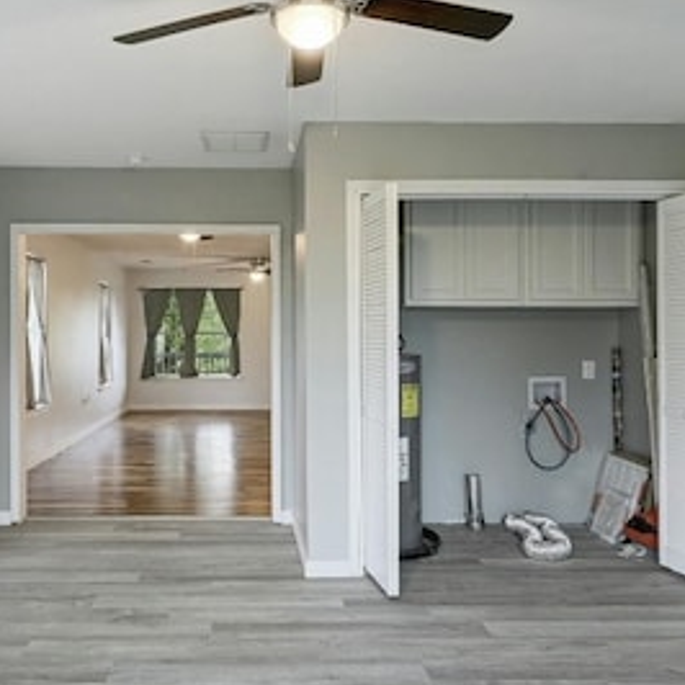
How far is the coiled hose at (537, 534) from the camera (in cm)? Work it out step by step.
Edges: (508, 530), (570, 537)
True size ≈ 36.9 cm
Size in pixels = √((570 - 508)² + (537 - 530)²) = 62 px
Focal length ≈ 740 px
Depth = focal length · true size / size in pixels = 740 · 36.9 / 62 = 440.4 cm
